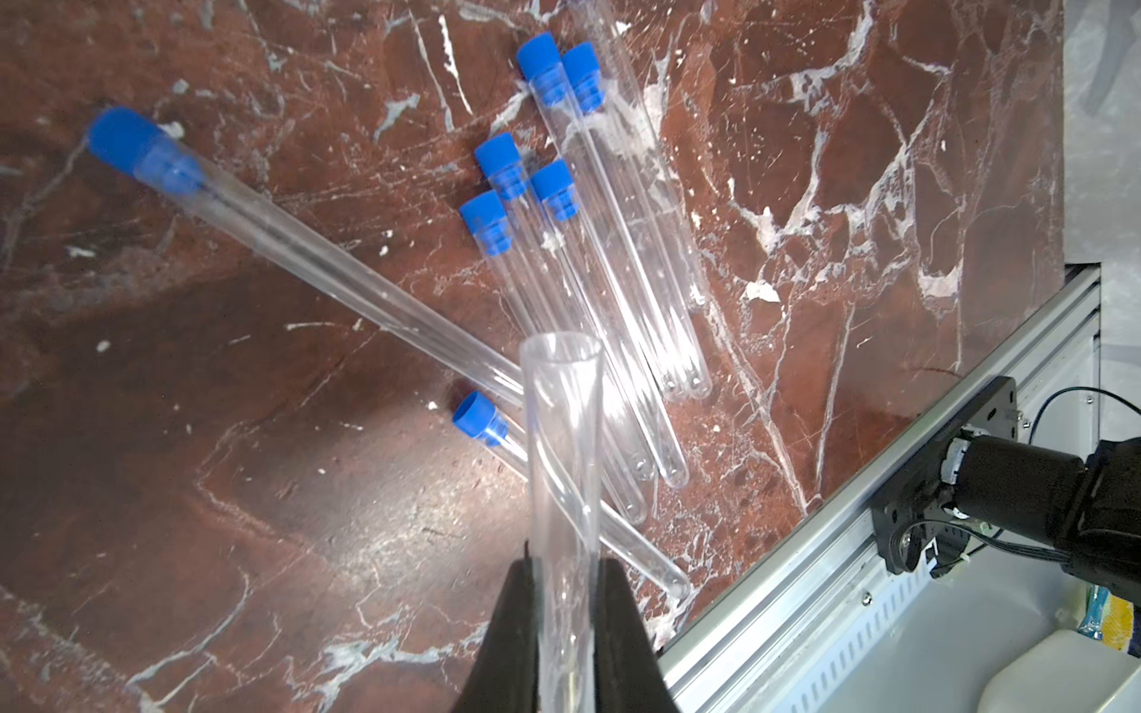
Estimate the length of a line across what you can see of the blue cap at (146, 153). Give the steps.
Actual size ~ 1.5 cm
Edge pixels: (133, 176), (161, 129)
Size in the image = sqrt((161 - 133)**2 + (176 - 129)**2) = 55 px
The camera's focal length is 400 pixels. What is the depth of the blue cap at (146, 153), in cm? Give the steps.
Distance from the camera = focal length * actual size / size in the image = 400 * 1.5 / 55 = 10.9 cm
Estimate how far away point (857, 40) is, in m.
0.242
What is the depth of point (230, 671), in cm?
14.3
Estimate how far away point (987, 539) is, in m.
0.353
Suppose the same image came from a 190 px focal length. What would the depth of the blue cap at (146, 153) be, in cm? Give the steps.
Distance from the camera = focal length * actual size / size in the image = 190 * 1.5 / 55 = 5.2 cm
